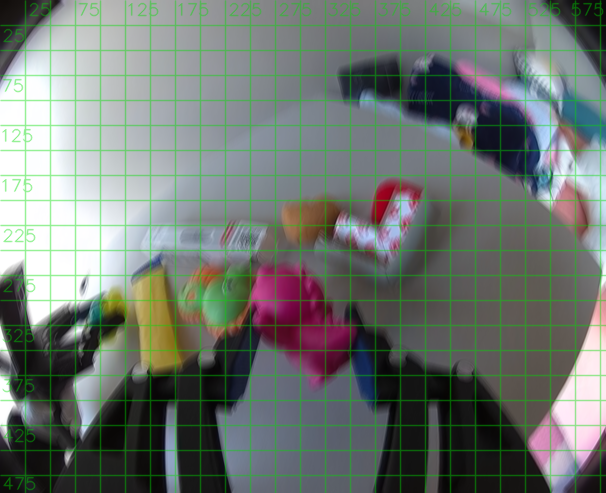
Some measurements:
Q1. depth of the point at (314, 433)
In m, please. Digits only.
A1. 0.109

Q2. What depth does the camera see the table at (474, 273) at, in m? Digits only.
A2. 0.130

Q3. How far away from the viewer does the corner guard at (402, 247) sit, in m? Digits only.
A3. 0.117

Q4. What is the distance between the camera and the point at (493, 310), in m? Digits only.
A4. 0.112

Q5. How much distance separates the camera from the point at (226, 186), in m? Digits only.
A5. 0.270

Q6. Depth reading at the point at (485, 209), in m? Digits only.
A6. 0.149

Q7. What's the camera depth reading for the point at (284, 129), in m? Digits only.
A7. 0.312

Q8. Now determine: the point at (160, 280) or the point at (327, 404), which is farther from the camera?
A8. point at (160, 280)

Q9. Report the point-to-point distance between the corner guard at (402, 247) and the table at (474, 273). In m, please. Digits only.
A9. 0.069

